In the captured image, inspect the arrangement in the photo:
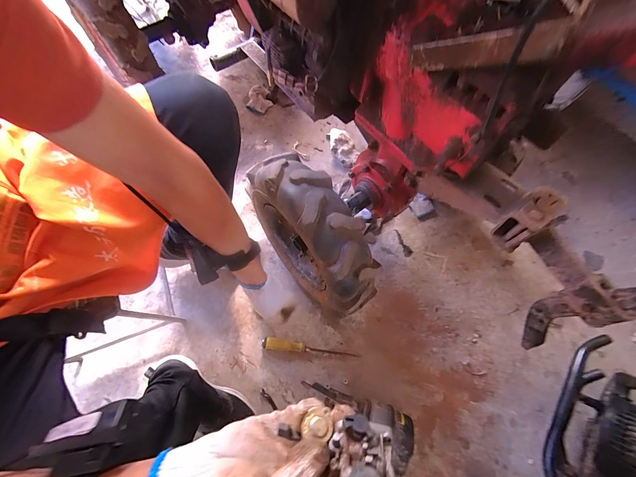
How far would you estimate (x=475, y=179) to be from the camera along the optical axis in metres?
0.525

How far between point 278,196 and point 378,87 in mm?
260

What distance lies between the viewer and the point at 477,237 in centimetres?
86.8

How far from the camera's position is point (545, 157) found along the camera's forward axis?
987 mm

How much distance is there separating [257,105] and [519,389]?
1.158m

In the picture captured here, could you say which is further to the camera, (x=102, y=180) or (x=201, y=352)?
(x=201, y=352)

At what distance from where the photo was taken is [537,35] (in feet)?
0.894

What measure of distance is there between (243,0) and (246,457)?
0.645m

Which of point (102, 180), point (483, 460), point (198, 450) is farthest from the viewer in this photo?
point (483, 460)

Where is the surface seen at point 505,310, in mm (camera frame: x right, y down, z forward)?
(545, 209, 808)

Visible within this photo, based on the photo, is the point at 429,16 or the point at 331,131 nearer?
the point at 429,16

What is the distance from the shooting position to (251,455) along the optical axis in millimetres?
229

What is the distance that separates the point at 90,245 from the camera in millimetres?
390

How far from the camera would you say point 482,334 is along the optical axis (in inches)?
31.12

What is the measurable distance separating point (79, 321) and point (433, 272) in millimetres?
810

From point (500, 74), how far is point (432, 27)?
0.130 metres

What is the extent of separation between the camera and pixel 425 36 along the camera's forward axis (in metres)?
0.395

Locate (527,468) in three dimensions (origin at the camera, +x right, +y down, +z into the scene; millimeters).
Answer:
(520, 570, 690)

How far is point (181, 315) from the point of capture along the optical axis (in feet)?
2.467

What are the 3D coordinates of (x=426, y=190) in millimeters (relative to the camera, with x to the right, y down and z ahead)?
(234, -104, 604)

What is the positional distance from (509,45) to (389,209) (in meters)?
0.406

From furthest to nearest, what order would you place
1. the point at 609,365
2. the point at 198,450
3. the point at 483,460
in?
the point at 609,365
the point at 483,460
the point at 198,450

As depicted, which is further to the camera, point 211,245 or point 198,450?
point 211,245
